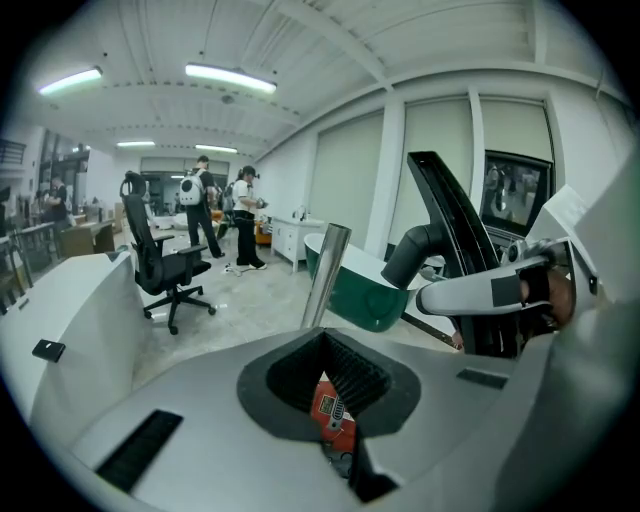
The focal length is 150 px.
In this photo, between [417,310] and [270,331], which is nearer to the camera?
[270,331]

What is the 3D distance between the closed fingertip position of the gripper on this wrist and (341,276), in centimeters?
115.9

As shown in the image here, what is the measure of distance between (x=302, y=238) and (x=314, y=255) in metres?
0.847

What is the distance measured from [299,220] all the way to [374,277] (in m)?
1.330

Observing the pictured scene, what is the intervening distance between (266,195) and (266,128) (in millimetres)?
1768

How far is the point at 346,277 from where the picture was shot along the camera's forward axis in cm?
122.2

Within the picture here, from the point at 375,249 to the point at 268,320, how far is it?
1348mm

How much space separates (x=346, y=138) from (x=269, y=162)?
9.044 ft

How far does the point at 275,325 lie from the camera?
116.9 centimetres

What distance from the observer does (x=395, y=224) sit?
1.657 m

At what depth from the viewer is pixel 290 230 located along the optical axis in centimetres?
224.2

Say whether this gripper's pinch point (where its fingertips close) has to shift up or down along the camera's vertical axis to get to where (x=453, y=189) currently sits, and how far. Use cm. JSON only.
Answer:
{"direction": "up", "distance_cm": 12.5}

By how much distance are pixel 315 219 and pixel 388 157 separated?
1569 mm

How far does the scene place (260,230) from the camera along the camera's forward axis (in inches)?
115.40

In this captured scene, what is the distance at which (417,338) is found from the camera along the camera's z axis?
117.5cm

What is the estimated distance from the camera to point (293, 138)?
2901mm

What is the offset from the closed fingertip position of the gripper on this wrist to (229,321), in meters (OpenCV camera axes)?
(-0.787, 0.519, 0.978)

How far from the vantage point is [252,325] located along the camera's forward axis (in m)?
1.113

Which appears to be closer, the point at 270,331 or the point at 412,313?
the point at 270,331

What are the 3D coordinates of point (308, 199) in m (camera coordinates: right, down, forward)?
(-0.271, -1.035, 2.799)

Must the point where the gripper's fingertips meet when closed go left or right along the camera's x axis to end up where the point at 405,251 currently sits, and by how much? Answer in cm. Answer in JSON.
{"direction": "right", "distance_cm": 7.8}

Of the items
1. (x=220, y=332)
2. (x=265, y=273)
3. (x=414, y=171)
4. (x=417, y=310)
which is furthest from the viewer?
(x=265, y=273)

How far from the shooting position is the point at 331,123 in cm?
214.5

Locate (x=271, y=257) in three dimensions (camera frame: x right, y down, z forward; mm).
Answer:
(-944, 77, 2710)

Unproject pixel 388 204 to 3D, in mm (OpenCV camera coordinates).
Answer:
(729, -543, 1557)

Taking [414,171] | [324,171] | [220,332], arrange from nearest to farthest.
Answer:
[414,171] < [220,332] < [324,171]

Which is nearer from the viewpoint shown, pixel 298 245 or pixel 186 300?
pixel 186 300
